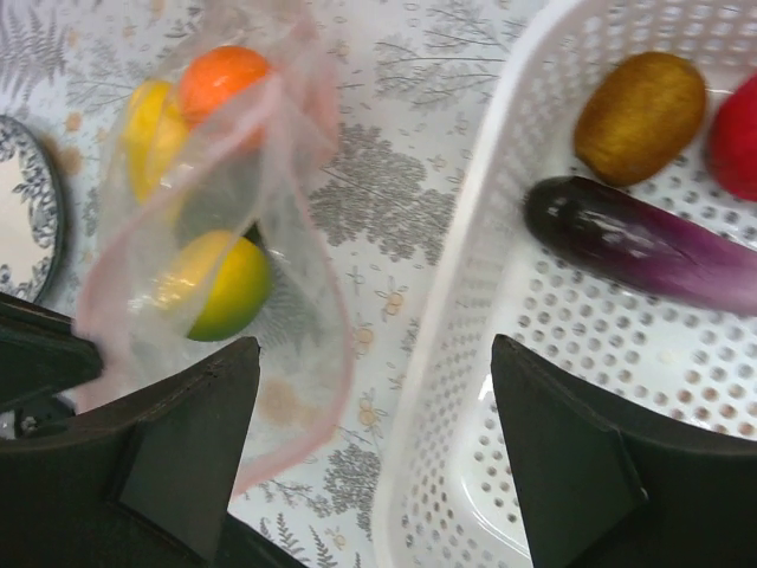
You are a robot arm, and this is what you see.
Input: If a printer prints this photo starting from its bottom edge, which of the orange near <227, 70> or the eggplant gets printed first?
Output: the eggplant
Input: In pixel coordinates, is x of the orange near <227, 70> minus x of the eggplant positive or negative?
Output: negative
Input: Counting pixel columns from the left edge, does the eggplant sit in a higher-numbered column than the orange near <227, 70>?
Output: yes
